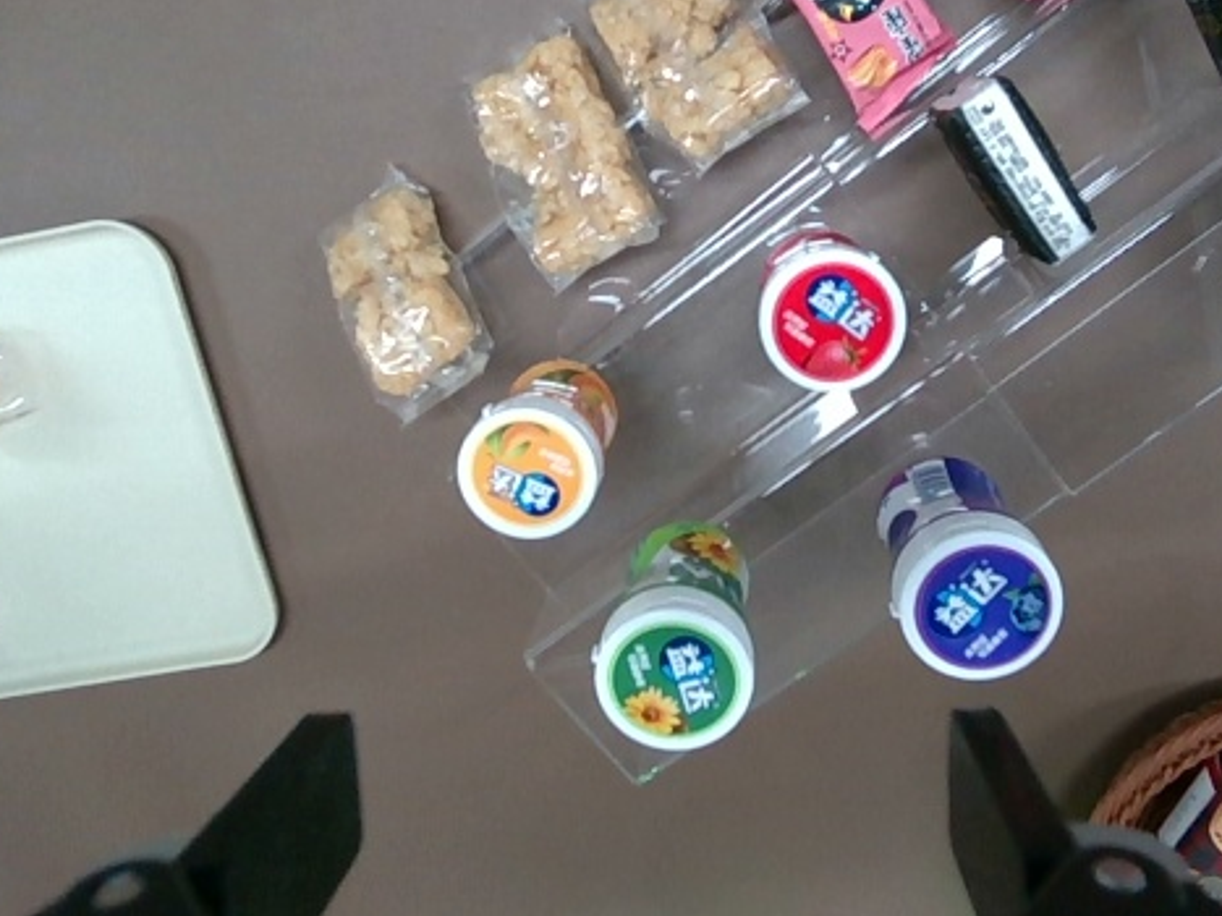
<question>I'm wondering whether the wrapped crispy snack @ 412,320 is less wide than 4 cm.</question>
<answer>No.</answer>
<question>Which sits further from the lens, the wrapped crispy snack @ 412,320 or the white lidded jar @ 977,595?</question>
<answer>The wrapped crispy snack.</answer>
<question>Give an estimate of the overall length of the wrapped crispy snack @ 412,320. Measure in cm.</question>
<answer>Roughly 11.0 cm.</answer>
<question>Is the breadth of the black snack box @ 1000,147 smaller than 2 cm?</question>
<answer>No.</answer>
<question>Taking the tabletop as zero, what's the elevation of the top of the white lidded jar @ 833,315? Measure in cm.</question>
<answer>Roughly 16.9 cm.</answer>
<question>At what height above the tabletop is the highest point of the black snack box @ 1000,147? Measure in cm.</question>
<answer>Roughly 14.4 cm.</answer>
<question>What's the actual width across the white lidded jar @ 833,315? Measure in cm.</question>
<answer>Roughly 5.3 cm.</answer>
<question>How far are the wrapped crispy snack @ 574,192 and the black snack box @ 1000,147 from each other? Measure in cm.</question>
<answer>Roughly 20.5 cm.</answer>
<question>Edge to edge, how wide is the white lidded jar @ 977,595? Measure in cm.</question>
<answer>Roughly 5.3 cm.</answer>
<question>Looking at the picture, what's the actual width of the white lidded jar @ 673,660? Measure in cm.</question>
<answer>Roughly 5.1 cm.</answer>
